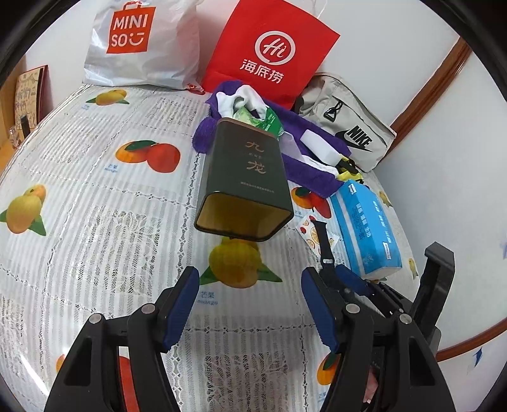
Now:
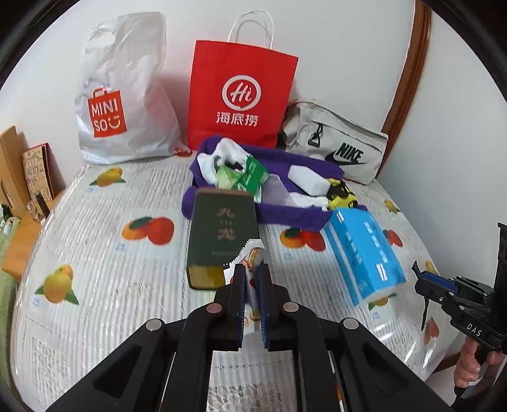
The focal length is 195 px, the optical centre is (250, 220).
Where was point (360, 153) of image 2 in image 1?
[368, 140]
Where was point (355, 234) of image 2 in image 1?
[365, 209]
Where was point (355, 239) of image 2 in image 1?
[365, 212]
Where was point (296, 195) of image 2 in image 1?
[308, 158]
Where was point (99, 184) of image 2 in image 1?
[98, 103]
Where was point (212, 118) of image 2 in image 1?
[237, 63]
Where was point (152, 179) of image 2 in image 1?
[159, 106]
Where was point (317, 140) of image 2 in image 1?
[333, 115]
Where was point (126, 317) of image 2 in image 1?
[106, 255]
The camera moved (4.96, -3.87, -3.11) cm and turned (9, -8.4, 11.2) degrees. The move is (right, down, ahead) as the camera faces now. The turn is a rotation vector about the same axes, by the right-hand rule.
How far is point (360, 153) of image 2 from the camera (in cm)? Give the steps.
In image 1: (368, 140)
Lens distortion: too large to triangulate
Estimated depth ≈ 46.3 cm
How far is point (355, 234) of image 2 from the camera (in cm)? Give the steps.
In image 1: (365, 209)
Lens distortion: too large to triangulate
Estimated depth ≈ 26.4 cm
